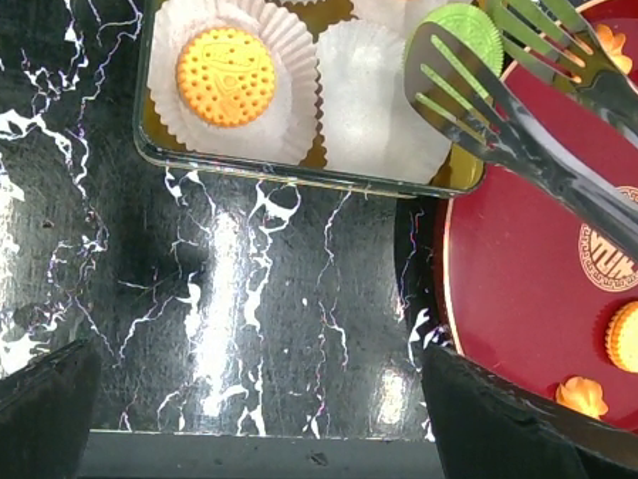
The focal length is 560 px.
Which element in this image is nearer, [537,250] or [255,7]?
[255,7]

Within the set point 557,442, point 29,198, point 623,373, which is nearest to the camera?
point 557,442

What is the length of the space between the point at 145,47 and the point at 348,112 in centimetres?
11.5

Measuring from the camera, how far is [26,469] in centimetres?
9.5

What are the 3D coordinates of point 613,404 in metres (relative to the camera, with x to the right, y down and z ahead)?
(0.206, 0.117, 0.398)

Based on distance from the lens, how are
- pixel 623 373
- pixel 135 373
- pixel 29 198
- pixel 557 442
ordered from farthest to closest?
pixel 623 373, pixel 135 373, pixel 29 198, pixel 557 442

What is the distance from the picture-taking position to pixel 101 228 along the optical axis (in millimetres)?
275

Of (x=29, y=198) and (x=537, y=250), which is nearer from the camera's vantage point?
(x=29, y=198)

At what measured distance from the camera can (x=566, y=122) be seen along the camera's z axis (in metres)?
0.37

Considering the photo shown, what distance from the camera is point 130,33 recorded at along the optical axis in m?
0.28

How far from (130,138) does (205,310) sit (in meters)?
0.10

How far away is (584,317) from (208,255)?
10.12 inches

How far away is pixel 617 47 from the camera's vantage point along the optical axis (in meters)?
0.36

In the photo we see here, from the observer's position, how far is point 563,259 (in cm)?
37.4

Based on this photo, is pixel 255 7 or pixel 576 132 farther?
pixel 576 132

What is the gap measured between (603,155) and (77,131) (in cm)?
32.2

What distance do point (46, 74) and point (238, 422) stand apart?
0.21 metres

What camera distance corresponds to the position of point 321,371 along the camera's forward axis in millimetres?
323

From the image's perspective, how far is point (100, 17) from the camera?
27.0 cm

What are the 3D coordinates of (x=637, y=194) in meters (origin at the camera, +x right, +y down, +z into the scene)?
(0.212, -0.030, 0.391)

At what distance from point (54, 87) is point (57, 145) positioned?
1.09 inches

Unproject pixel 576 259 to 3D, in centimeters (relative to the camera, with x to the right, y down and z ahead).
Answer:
(16.8, 1.4, 37.7)

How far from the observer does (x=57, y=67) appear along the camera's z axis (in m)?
0.26
